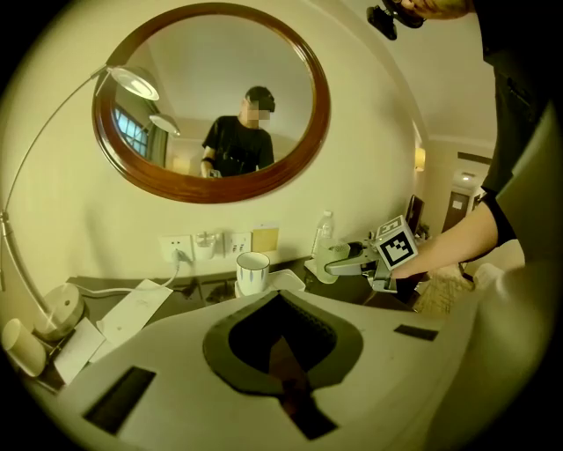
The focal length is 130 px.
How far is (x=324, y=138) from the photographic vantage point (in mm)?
467

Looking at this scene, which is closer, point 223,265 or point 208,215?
point 208,215

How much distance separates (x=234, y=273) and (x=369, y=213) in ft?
3.01

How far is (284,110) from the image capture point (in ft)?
1.19

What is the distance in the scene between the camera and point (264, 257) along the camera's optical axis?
32.6 cm

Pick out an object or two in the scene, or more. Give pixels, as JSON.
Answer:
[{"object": "cup", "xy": [325, 267]}]

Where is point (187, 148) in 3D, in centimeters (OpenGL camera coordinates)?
(-23.4, 19.7, -28.4)

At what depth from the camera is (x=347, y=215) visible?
676mm

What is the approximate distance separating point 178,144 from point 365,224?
105.5cm

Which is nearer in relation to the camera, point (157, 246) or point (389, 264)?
point (389, 264)

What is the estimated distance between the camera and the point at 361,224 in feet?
2.61

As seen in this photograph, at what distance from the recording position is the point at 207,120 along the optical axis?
284mm

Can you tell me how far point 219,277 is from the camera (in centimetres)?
41.2

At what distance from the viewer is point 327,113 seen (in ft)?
1.39

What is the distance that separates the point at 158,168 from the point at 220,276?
372mm

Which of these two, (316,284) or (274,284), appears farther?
(316,284)

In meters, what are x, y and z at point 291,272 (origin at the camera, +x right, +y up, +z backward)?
(0.047, -0.160, -0.413)

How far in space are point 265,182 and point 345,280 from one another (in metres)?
0.45
